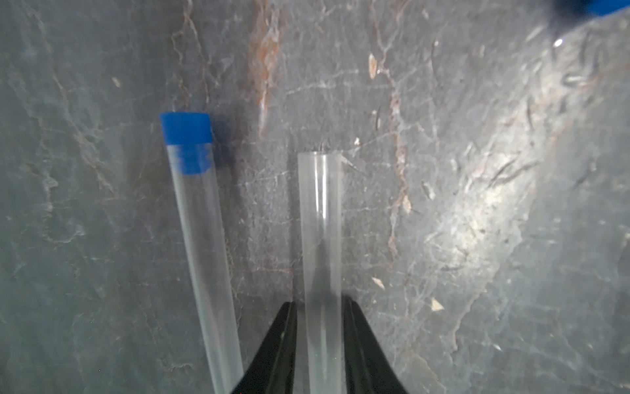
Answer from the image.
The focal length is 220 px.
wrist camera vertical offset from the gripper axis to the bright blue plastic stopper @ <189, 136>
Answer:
2.7 inches up
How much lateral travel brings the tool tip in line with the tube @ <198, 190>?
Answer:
2.0 inches to the left
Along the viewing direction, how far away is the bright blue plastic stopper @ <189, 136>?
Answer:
~3.1 inches
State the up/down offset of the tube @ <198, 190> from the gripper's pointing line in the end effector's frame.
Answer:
1.8 inches up
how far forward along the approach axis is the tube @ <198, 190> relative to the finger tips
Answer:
~0.8 inches
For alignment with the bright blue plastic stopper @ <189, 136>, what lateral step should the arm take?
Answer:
1.8 inches to the left
